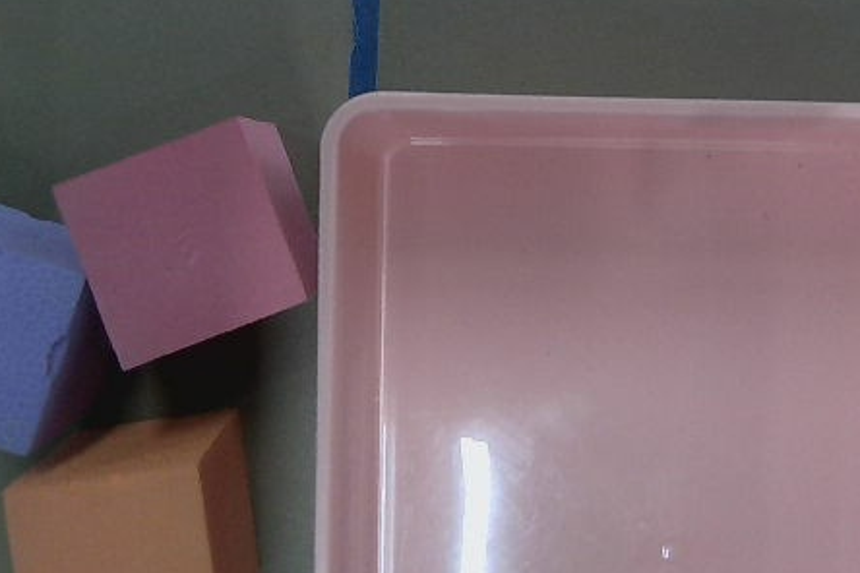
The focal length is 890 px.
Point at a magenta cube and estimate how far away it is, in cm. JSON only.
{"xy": [194, 237], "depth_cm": 27.1}
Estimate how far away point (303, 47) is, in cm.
32.8
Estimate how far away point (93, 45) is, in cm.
32.4
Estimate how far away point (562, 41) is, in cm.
33.1
